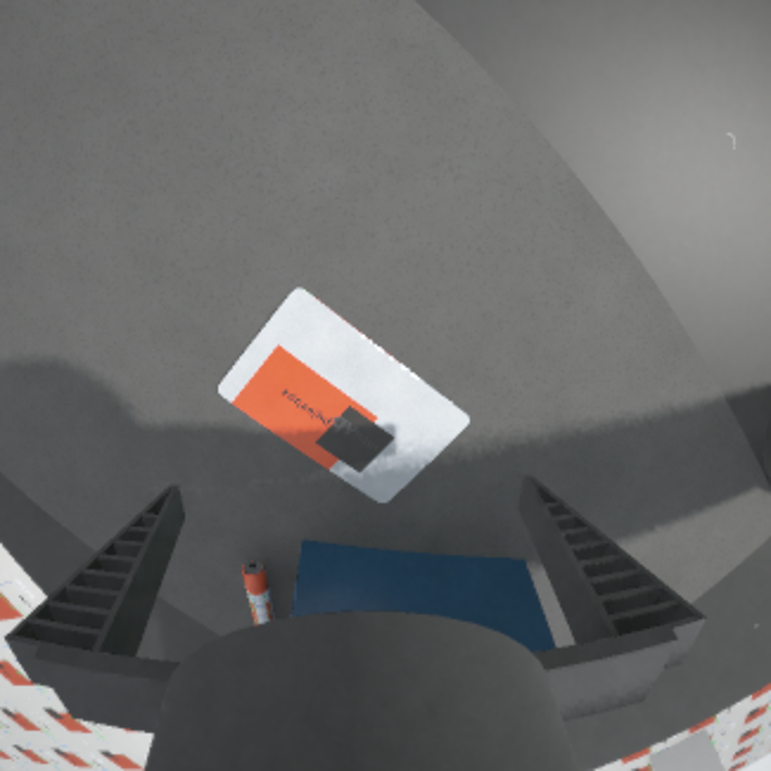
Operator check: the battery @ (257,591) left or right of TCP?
left
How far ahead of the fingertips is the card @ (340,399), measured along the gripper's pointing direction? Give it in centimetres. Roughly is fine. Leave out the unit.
5
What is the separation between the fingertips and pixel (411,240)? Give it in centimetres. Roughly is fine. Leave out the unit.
9
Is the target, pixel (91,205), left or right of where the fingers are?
left
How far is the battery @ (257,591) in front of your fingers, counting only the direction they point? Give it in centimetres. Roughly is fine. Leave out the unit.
4
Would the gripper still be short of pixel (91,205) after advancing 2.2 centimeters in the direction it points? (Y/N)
Y
